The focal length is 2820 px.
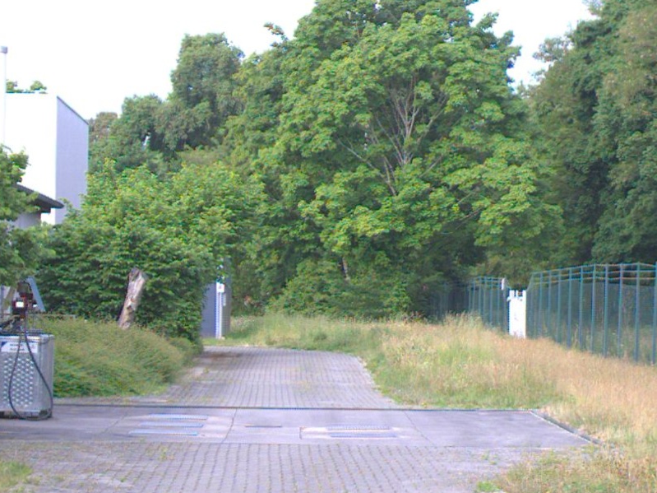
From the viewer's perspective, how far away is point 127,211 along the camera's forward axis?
7313cm

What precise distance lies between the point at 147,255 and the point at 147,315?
9979mm

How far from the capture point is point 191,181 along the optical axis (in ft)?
250

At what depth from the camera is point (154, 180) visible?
75504mm

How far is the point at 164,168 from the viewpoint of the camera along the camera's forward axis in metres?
77.1

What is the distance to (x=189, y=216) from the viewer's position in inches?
2836

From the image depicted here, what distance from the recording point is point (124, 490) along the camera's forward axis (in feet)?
81.3

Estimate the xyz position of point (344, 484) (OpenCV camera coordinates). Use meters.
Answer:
(0.15, 2.21, 26.33)

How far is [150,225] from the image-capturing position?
236 ft

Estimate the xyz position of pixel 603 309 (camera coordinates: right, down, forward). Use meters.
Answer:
(7.36, 1.69, 75.23)

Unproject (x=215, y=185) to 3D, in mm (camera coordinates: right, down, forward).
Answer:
(-3028, -1625, 75883)

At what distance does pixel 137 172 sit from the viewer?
77.1 metres

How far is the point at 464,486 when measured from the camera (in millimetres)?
26491
